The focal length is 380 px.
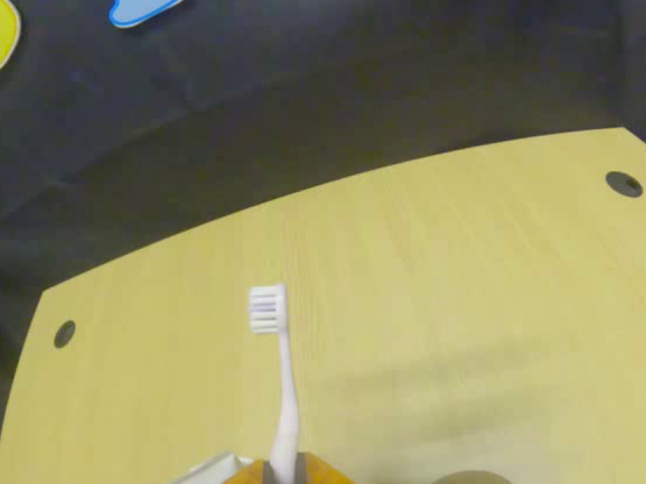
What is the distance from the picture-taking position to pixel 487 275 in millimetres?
343

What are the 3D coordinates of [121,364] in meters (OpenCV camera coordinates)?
(-0.243, 0.157, 0.394)

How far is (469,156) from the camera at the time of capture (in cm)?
48.8

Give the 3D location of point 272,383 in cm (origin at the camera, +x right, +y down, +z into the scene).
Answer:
(-4.4, 14.4, 32.3)

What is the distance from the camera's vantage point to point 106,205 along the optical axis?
53.6 cm

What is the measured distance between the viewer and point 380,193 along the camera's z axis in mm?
486

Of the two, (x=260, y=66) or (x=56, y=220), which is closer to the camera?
(x=260, y=66)

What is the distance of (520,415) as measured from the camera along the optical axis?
23.4cm

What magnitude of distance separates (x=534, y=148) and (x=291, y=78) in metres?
0.325

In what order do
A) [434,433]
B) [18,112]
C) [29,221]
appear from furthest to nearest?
[29,221]
[18,112]
[434,433]

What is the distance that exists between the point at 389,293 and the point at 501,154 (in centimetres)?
28.9

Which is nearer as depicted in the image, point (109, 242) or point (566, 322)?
point (566, 322)

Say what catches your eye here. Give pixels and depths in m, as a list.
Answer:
- toothbrush (289, 434): 0.134 m

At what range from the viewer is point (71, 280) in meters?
0.606

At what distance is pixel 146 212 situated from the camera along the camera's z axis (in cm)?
55.6

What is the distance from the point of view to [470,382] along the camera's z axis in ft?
0.885

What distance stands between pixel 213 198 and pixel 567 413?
0.519 m

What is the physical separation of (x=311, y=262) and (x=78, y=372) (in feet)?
1.162
